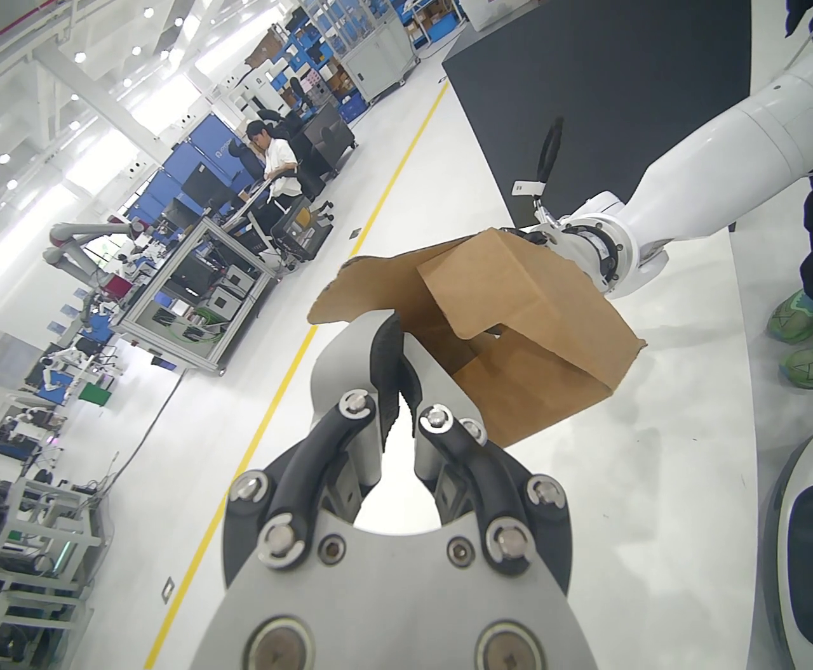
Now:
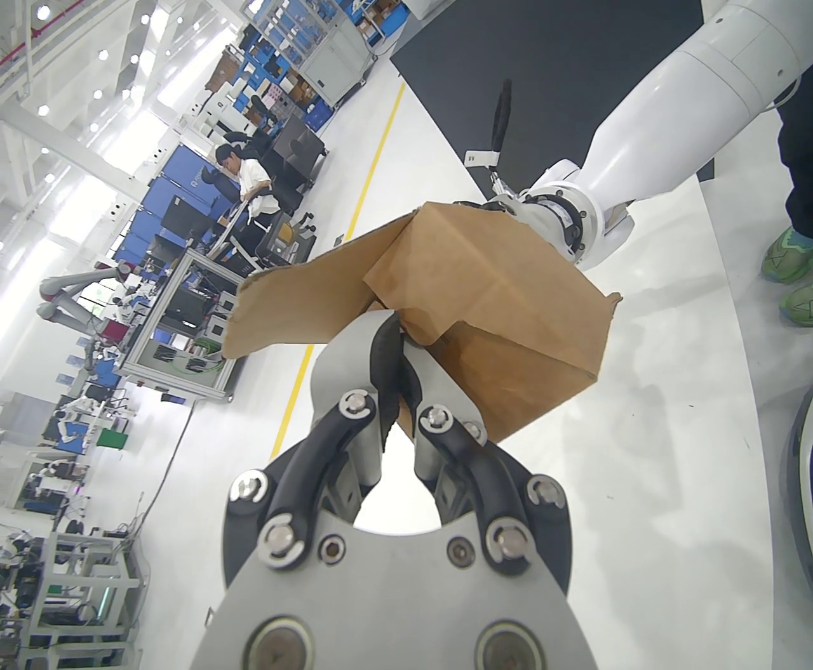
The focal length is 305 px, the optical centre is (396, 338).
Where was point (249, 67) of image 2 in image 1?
[291, 49]
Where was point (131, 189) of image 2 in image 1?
[154, 149]
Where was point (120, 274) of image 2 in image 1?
[133, 231]
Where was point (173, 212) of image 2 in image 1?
[195, 179]
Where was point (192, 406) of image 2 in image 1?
[181, 374]
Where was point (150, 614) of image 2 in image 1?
[107, 575]
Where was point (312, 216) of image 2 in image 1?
[331, 205]
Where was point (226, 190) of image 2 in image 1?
[250, 166]
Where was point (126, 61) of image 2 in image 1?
[170, 22]
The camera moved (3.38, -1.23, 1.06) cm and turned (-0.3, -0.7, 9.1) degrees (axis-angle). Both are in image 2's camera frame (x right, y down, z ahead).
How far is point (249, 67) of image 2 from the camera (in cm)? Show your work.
In image 1: (291, 49)
Lens distortion: too large to triangulate
Depth ≈ 613.7 cm
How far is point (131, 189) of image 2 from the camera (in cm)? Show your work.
In image 1: (154, 149)
Lens distortion: too large to triangulate
Depth ≈ 609.3 cm
